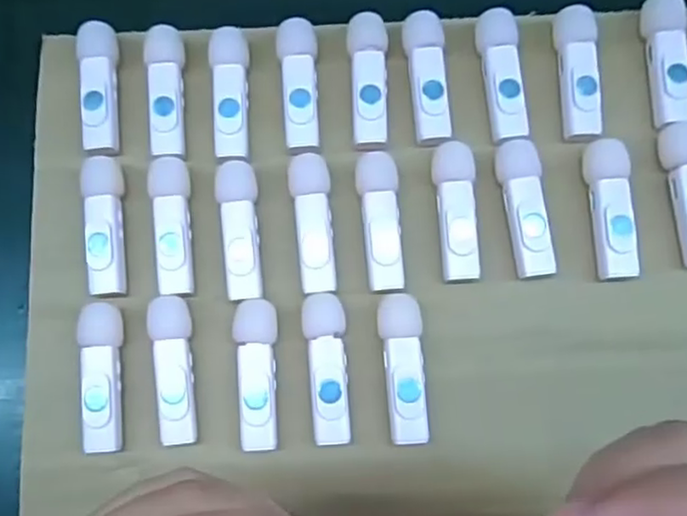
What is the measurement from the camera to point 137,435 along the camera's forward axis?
0.286 metres

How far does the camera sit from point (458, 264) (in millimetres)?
303

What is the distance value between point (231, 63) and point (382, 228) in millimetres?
107

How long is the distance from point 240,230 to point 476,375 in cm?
12.5

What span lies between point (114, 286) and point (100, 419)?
0.059m

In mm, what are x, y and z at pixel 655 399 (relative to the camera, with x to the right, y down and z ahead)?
(134, 62, 298)

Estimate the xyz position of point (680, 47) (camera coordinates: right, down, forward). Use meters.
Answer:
(0.157, -0.099, 0.331)

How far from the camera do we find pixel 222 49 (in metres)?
0.317

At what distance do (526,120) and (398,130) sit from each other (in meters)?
0.059

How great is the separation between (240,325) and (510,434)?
0.424ft

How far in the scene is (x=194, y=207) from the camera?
31.0 centimetres

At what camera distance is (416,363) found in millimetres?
290

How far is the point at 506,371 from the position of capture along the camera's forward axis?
1.005ft

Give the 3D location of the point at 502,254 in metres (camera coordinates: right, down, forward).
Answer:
(0.073, -0.001, 0.316)

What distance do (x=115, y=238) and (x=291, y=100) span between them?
10.3cm

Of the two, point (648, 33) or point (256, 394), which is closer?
point (256, 394)

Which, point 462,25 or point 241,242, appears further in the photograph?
point 462,25

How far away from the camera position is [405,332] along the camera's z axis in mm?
294

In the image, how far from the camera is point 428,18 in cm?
32.8

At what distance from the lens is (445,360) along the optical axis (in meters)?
0.306

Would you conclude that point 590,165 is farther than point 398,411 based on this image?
Yes
